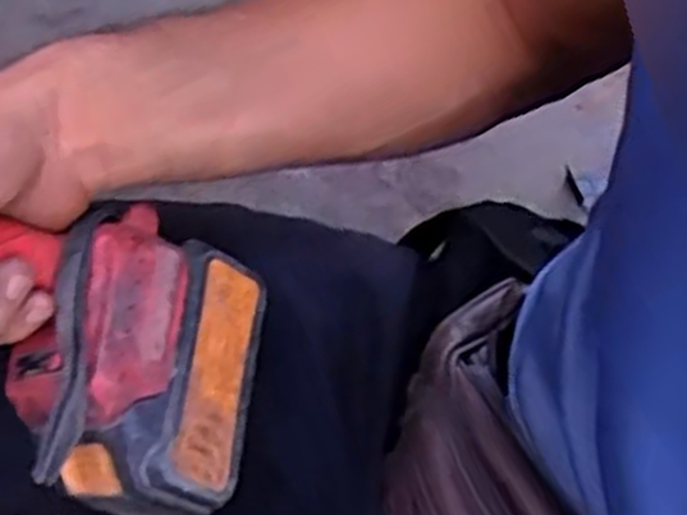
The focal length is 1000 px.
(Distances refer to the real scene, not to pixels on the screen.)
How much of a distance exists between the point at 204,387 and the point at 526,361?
14.6cm

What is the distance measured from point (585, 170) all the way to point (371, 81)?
2.790ft

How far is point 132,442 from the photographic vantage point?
401 millimetres

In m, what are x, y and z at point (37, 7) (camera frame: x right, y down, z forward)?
(-0.414, -0.341, 1.302)

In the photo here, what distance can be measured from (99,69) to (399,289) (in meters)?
0.23

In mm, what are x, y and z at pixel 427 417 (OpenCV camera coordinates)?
(34, 67, 449)

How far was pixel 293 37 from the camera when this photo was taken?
42.7 cm

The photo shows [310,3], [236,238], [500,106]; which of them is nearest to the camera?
[310,3]

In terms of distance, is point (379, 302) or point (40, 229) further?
point (379, 302)

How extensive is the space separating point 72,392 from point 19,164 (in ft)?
0.30

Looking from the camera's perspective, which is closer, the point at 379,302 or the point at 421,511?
the point at 421,511

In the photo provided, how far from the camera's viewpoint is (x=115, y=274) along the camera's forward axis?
40.4 centimetres

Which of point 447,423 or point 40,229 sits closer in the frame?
point 40,229

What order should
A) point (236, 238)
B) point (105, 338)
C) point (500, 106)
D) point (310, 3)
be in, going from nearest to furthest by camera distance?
point (105, 338) → point (310, 3) → point (500, 106) → point (236, 238)

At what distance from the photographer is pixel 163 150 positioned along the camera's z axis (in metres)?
0.42

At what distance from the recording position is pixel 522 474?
441mm

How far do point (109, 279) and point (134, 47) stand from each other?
0.10 metres

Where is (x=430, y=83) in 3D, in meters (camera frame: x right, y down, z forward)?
(0.039, -0.079, 0.457)

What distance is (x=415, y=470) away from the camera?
1.438 ft

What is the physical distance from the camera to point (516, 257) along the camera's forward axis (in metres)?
0.58

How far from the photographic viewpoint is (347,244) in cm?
57.9

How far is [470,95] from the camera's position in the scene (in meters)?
0.47

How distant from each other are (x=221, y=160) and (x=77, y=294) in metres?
0.09
